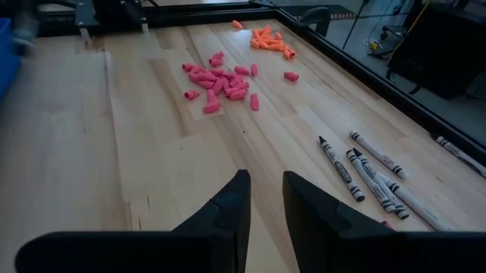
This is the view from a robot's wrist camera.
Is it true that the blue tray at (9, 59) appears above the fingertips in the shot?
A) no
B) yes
B)
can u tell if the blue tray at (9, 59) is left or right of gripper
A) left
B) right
A)
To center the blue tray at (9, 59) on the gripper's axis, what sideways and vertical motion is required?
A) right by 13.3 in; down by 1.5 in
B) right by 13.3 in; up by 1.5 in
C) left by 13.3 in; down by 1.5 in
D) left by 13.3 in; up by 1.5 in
D)
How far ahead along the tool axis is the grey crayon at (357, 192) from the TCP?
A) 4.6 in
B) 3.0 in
A)
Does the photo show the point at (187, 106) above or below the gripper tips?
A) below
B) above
B)
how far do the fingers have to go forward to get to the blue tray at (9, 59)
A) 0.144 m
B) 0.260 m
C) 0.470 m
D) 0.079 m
B)
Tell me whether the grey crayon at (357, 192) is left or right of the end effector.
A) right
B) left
A)
